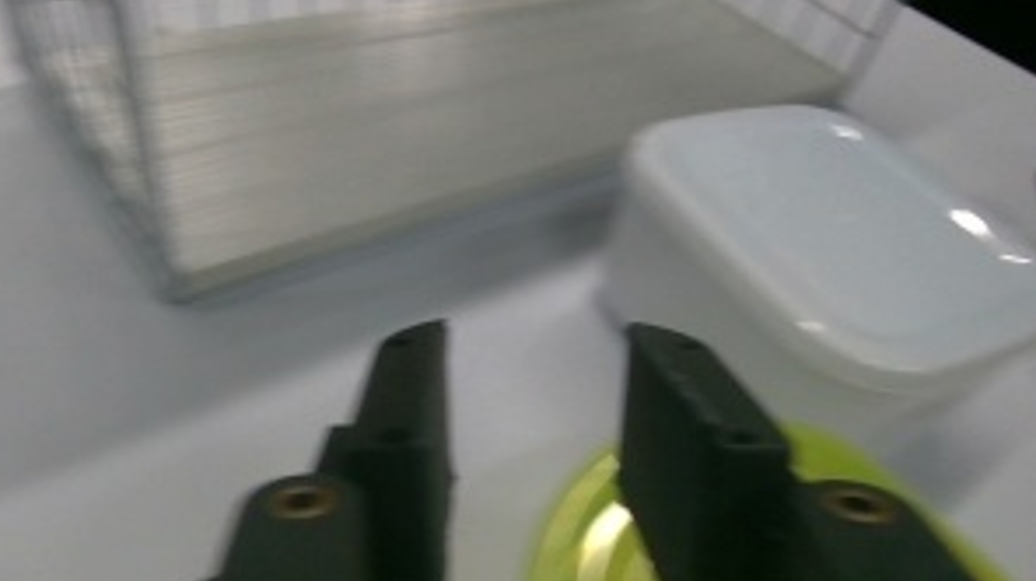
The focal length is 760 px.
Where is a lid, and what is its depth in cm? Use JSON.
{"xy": [887, 278], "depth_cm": 22.9}
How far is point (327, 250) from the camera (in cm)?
27.2
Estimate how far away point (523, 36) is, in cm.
39.3
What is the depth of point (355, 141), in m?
0.30
